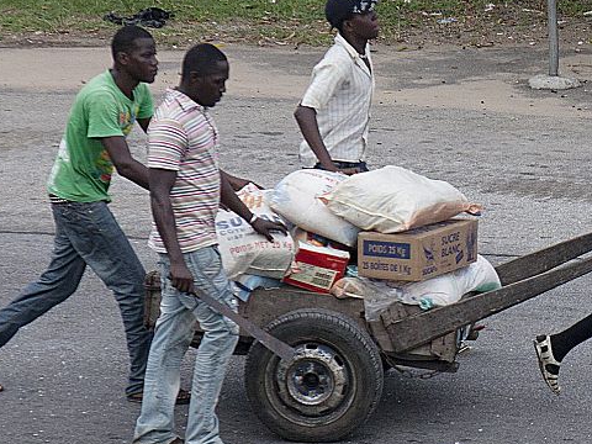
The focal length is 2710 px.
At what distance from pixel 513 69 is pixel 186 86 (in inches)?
722

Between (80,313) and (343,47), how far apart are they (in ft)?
7.63

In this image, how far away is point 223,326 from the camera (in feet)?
34.2

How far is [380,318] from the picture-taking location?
1085cm

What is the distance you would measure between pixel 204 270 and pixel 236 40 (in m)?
21.2

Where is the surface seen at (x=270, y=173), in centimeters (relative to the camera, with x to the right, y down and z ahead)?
(-19, -36, 2028)

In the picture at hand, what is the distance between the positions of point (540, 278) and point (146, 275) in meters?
1.80

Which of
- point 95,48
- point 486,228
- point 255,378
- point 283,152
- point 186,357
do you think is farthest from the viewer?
point 95,48

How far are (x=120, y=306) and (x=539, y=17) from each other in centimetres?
2217

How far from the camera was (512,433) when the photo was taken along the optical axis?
1124 centimetres

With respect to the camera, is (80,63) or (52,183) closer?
(52,183)

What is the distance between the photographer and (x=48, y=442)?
36.4ft

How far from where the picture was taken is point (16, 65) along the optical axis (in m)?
28.6

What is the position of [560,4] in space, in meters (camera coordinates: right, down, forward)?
(3.36, -2.76, 34.32)

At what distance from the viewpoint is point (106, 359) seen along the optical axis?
1305 centimetres

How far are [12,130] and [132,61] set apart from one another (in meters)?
12.2

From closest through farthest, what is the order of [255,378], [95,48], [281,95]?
[255,378] < [281,95] < [95,48]

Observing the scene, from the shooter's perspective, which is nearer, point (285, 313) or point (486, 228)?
point (285, 313)

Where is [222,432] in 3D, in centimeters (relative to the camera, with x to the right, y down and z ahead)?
(-31, 87, 1129)

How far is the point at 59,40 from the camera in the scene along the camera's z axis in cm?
3139

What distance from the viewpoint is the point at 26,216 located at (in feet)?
59.7

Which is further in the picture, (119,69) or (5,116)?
(5,116)

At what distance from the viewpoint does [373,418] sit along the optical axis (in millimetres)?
11550
